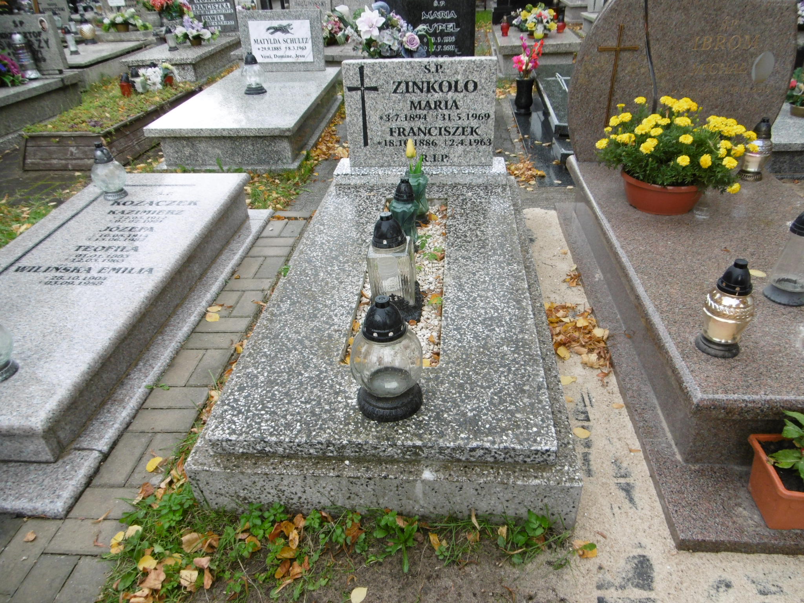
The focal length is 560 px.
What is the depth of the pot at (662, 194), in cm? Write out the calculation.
Edges: (621, 175), (702, 191)
Real span ≈ 31.0 cm
Apparent span = √((702 - 621)² + (191 - 175)²) = 83 px
Depth = focal length × real span / apparent span = 560 × 31.0 / 83 = 209.2 cm
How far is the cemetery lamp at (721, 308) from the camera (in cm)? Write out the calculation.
Edges: (746, 260), (713, 356)
Real span ≈ 24.1 cm
Apparent span = √((746 - 713)² + (356 - 260)²) = 102 px
Depth = focal length × real span / apparent span = 560 × 24.1 / 102 = 132.3 cm
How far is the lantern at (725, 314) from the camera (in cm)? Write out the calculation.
Edges: (743, 259), (715, 356)
Real span ≈ 24.0 cm
Apparent span = √((743 - 715)² + (356 - 259)²) = 101 px
Depth = focal length × real span / apparent span = 560 × 24.0 / 101 = 133.1 cm
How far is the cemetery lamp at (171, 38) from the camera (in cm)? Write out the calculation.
Edges: (168, 26), (174, 51)
Real span ≈ 28.1 cm
Apparent span = √((174 - 168)² + (51 - 26)²) = 26 px
Depth = focal length × real span / apparent span = 560 × 28.1 / 26 = 605.2 cm
